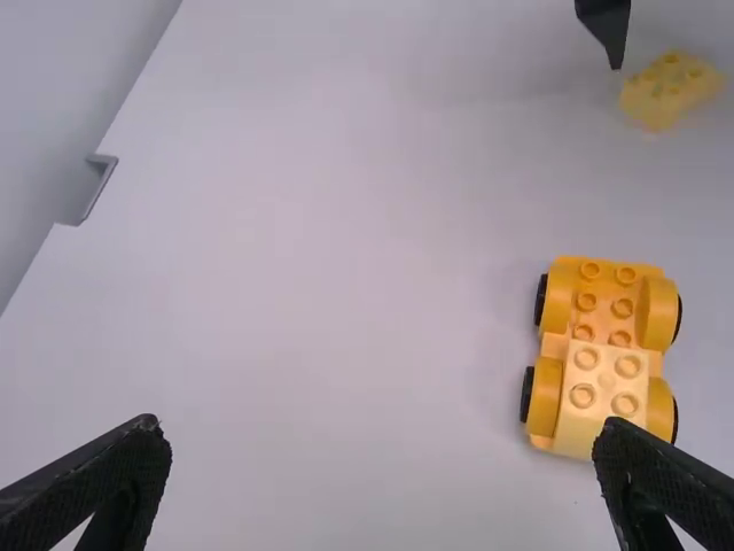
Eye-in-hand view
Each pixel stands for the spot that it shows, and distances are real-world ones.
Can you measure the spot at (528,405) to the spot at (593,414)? 0.031 metres
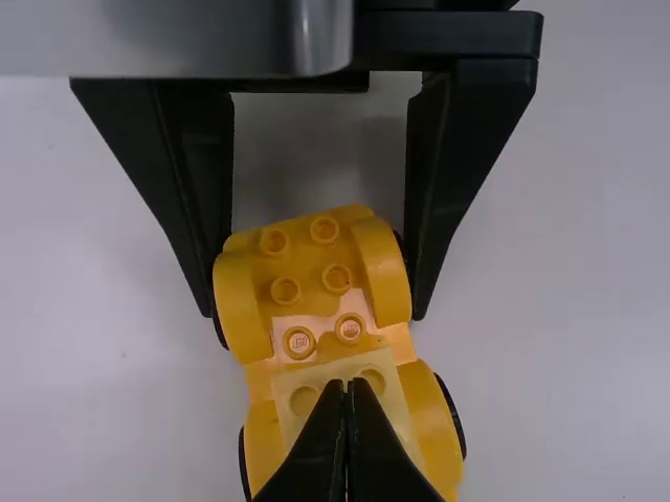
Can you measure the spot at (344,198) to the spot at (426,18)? 0.081 metres
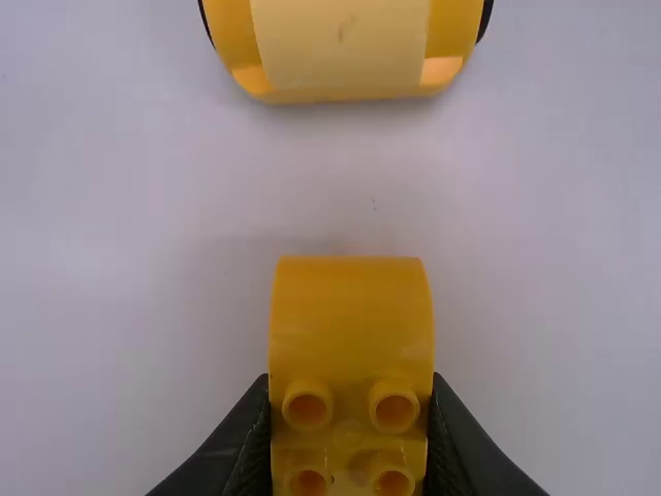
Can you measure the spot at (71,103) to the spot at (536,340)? 0.148 metres
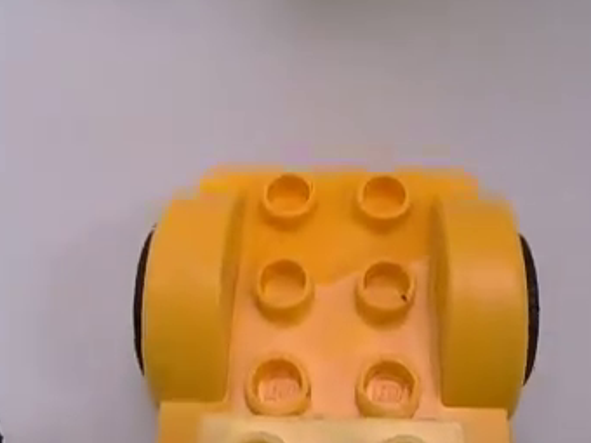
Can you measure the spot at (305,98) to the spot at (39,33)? 0.070 metres
